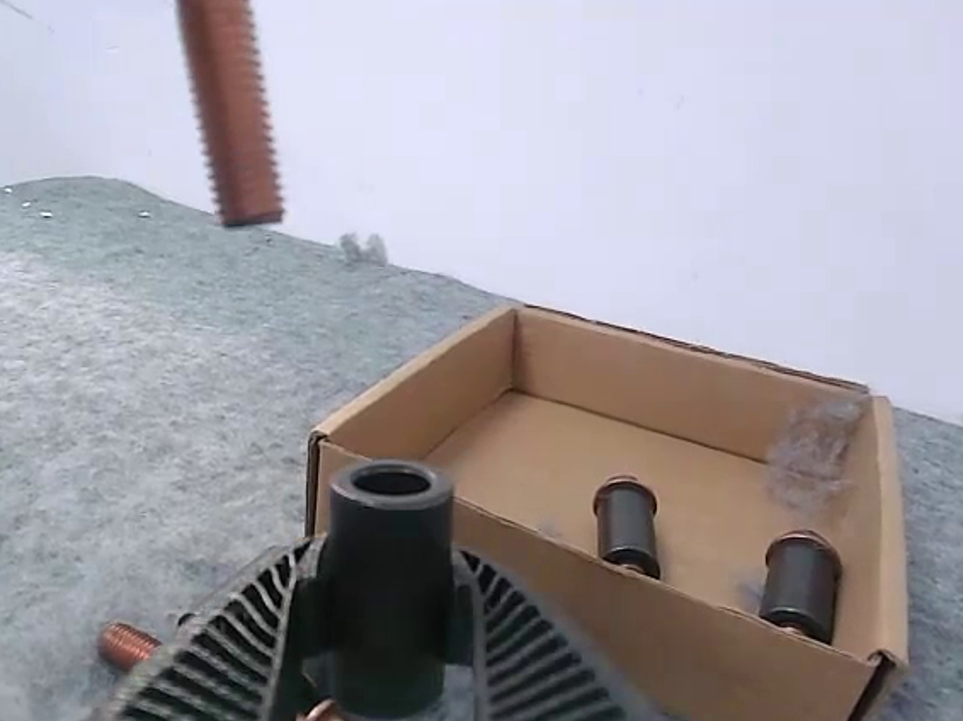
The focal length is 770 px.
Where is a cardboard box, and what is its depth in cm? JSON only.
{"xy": [533, 405], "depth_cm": 35.1}
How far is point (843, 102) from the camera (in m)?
0.372
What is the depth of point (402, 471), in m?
0.124
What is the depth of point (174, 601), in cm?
22.7
